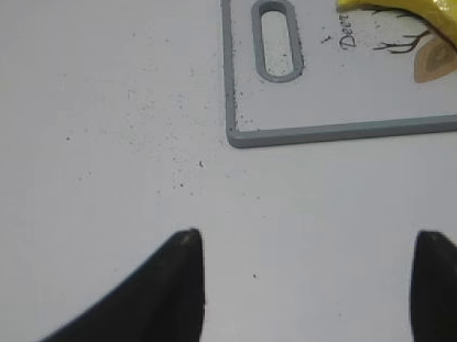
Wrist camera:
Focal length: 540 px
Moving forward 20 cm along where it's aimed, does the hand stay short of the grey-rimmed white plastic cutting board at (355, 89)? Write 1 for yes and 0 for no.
1
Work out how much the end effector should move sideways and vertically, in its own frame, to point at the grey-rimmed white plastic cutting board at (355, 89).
right by 4.4 cm / down by 5.6 cm
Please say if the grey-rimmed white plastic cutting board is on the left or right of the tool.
right
